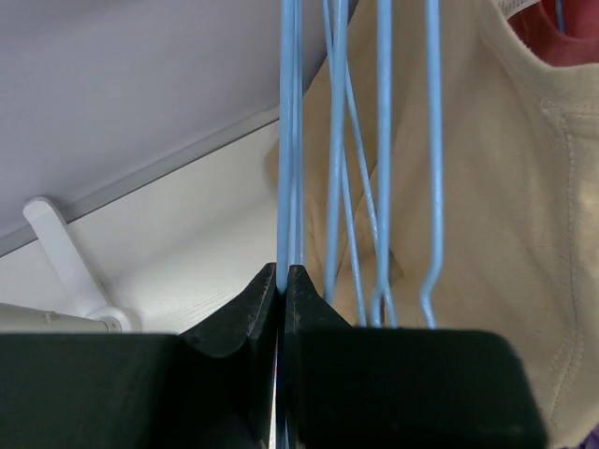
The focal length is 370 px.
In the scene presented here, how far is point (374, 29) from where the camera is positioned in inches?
14.73

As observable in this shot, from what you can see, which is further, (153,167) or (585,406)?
(153,167)

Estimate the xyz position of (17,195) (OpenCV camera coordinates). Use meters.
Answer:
(-0.315, -0.039, 0.409)

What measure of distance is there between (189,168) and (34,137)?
0.557 ft

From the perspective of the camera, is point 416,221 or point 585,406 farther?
point 416,221

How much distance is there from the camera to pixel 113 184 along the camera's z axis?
0.472 meters

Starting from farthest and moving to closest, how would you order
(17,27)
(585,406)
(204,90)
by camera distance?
(204,90)
(17,27)
(585,406)

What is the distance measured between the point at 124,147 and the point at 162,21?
0.162 metres

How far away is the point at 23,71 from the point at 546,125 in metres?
0.371

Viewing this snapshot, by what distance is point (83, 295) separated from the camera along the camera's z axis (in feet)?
1.317

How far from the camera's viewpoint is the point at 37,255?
1.437 ft

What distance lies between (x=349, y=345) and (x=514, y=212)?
0.171 metres

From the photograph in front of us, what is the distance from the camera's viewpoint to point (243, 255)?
440mm

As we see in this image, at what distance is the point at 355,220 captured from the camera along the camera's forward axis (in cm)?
42.5

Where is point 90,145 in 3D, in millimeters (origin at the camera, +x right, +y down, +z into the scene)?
(-228, -94, 402)

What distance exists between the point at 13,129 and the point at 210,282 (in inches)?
9.59

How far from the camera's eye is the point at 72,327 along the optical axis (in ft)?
1.002

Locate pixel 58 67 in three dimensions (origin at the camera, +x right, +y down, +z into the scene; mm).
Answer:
(-204, -140, 311)

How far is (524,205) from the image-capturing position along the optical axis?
167 mm

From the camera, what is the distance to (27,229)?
1.476 ft

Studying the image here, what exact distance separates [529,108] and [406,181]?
0.176 meters

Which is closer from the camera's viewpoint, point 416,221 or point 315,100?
point 416,221

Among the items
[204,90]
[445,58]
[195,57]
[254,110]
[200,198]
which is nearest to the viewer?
[445,58]
